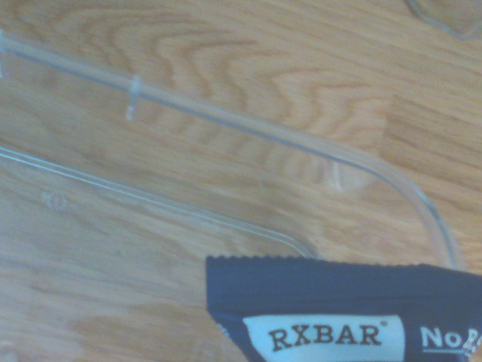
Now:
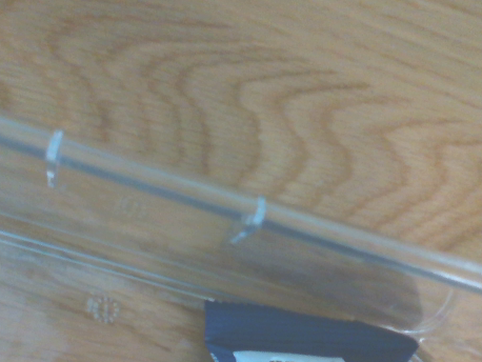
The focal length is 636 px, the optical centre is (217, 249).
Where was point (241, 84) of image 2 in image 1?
[157, 39]
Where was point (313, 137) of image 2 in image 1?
[214, 79]
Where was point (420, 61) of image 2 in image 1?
[297, 24]
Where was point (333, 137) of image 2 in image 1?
[230, 79]
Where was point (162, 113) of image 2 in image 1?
[96, 59]
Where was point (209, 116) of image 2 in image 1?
[133, 62]
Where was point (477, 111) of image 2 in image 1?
[343, 61]
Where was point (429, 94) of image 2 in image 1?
[305, 49]
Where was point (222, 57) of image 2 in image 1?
[142, 19]
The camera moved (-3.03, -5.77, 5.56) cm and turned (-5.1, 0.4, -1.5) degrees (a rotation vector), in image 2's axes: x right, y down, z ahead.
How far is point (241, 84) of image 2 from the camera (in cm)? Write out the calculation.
In image 1: (157, 39)
Lens distortion: small
Corrected for the turn = (157, 39) rotated by (5.1, -0.4, 1.5) degrees = (157, -28)
Disparity in y = -28 - 84 = -112 px
Pixels from centre = -28 - 249 = -277 px
Depth = (focal length * move down - pixels from centre * move ahead) / disparity = (636 * (-5.77) - (-277) * 5.56) / (-112) = (-3669.72 - (-1540.12)) / (-112) = -2129.6 / (-112) = 19.0 cm
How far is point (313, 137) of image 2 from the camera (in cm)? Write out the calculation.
In image 1: (214, 79)
Lens distortion: small
Corrected for the turn = (214, 79) rotated by (5.1, -0.4, 1.5) degrees = (215, 17)
Disparity in y = 17 - 137 = -120 px
Pixels from centre = 17 - 249 = -232 px
Depth = (focal length * move down - pixels from centre * move ahead) / disparity = (636 * (-5.77) - (-232) * 5.56) / (-120) = (-3669.72 - (-1289.92)) / (-120) = -2379.8 / (-120) = 19.8 cm
